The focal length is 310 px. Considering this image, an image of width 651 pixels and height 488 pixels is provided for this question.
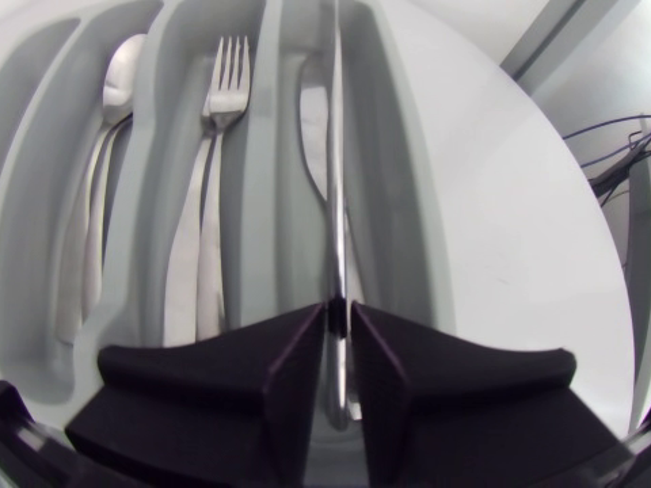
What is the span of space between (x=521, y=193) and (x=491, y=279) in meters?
0.080

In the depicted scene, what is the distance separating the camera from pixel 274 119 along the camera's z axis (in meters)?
0.143

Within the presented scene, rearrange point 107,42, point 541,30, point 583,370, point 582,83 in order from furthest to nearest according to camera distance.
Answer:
point 582,83, point 541,30, point 583,370, point 107,42

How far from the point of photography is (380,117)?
0.144 m

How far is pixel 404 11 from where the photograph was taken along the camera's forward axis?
0.254 meters

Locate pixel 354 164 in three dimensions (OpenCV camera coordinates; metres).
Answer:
(0.016, -0.044, 0.168)

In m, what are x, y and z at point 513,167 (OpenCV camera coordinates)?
(0.145, -0.058, 0.203)

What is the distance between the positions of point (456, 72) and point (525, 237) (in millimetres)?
161

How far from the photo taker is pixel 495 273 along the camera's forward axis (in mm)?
171

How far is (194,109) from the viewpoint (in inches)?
6.50

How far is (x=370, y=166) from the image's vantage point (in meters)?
0.154

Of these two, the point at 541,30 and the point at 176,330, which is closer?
the point at 176,330

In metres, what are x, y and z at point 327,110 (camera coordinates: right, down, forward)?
(0.001, -0.083, 0.179)

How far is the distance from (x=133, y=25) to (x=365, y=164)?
7.27 inches

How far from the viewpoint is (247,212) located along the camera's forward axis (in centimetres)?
12.9

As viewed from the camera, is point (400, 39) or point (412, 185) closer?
point (412, 185)

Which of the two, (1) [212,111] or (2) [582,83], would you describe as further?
(2) [582,83]

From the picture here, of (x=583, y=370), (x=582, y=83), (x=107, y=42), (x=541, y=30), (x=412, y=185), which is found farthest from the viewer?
(x=582, y=83)

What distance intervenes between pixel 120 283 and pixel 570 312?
275 millimetres

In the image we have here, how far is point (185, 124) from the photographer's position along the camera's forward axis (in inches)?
6.34

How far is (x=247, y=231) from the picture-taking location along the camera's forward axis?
127 mm

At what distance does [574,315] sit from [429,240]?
170 mm

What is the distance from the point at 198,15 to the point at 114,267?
6.12 inches
